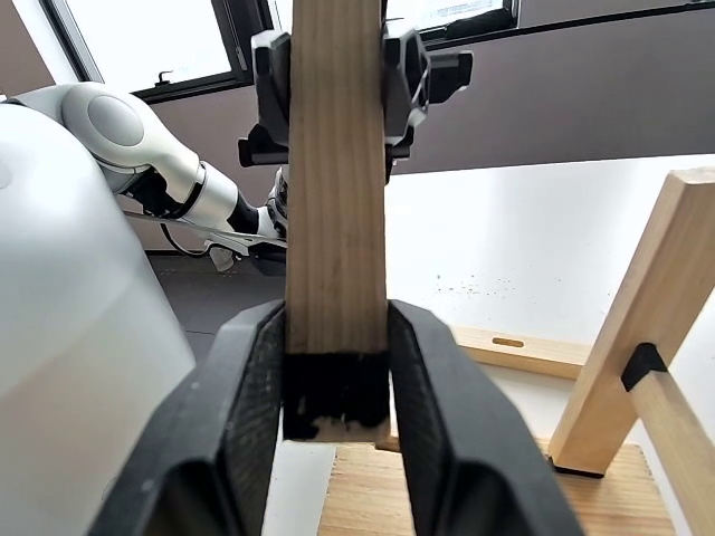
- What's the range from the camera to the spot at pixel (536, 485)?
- 1.9 in
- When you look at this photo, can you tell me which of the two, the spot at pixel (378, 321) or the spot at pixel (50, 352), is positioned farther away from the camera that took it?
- the spot at pixel (50, 352)
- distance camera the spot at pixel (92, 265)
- 9.5 in
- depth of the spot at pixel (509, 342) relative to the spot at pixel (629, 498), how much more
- 5.4 in
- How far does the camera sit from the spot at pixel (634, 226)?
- 20.2 in
